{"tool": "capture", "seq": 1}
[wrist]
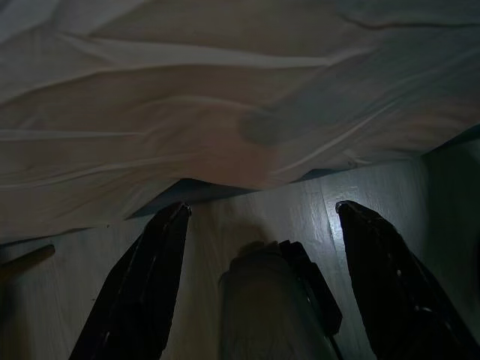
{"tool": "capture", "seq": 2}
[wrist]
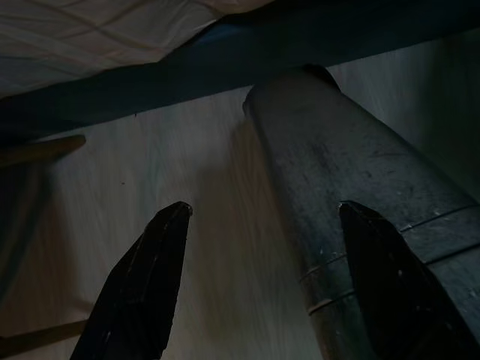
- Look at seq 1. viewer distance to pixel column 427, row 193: 489 mm
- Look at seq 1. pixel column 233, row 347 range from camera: 165 mm
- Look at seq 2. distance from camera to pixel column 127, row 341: 67 mm
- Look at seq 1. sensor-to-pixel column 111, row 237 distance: 552 mm
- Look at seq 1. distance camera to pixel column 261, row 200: 530 mm
